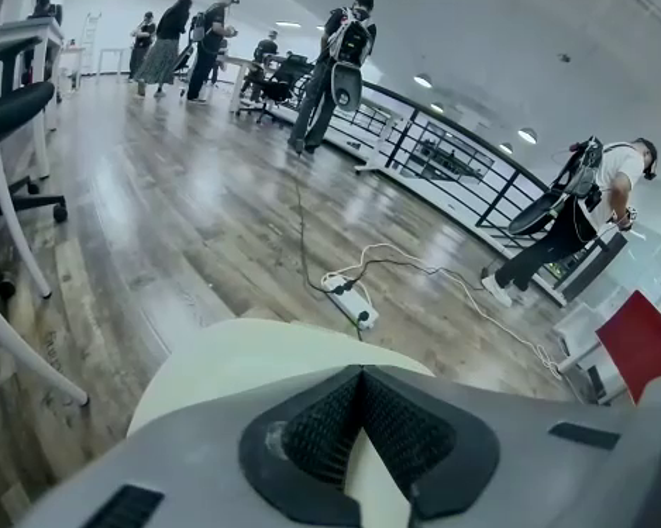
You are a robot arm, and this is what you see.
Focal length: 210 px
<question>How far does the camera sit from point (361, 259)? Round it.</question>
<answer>~103 cm</answer>
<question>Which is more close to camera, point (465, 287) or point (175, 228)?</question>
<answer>point (175, 228)</answer>
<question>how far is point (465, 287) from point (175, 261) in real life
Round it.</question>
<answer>~153 cm</answer>
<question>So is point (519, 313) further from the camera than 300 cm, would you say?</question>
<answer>no</answer>
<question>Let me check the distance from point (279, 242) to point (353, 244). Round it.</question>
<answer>~39 cm</answer>
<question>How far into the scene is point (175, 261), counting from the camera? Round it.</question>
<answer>~64 cm</answer>
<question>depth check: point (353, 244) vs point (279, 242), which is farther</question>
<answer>point (353, 244)</answer>
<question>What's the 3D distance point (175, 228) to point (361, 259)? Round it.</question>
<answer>~81 cm</answer>
